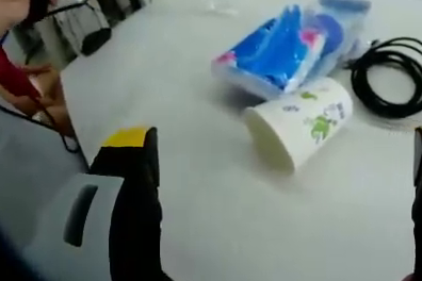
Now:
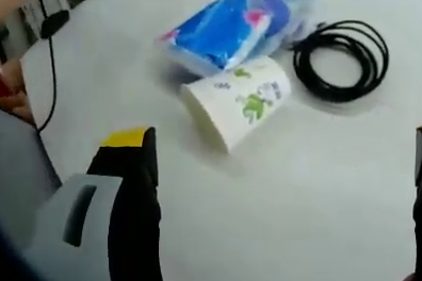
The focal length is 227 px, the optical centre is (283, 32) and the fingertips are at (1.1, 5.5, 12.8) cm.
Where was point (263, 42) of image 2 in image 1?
[320, 61]
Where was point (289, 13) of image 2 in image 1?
[342, 31]
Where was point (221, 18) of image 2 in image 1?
[278, 39]
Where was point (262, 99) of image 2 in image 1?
[328, 120]
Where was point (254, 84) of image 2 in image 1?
[320, 106]
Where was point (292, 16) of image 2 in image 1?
[345, 34]
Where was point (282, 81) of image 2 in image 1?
[346, 101]
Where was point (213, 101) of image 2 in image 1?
[282, 124]
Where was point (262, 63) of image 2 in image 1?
[325, 84]
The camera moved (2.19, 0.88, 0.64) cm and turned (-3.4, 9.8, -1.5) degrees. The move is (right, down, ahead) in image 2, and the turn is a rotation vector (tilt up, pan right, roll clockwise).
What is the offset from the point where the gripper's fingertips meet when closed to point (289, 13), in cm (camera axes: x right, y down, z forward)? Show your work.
Same point in image 1: (342, 31)
Lens distortion: too large to triangulate
Depth by eye ≈ 32.6 cm
Right of the camera = (x − centre x) × depth ÷ focal length = (289 − 283) × 32.6 ÷ 227 = 0.9 cm
Down from the camera = (y − centre y) × depth ÷ focal length = (13 − 32) × 32.6 ÷ 227 = -2.7 cm
Offset = (right, down, depth) − fingertips = (0.9, -2.7, 32.6) − (1.1, 5.5, 12.8) = (-0.2, -8.2, 19.8) cm
Between the fingers? no
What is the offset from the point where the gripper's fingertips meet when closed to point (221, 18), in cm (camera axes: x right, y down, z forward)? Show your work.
Same point in image 1: (278, 39)
Lens distortion: too large to triangulate
Depth by eye ≈ 25.5 cm
Right of the camera ≈ -7.2 cm
Down from the camera ≈ -1.6 cm
Offset = (right, down, depth) − fingertips = (-7.2, -1.6, 25.5) − (1.1, 5.5, 12.8) = (-8.3, -7.1, 12.7) cm
Between the fingers? no
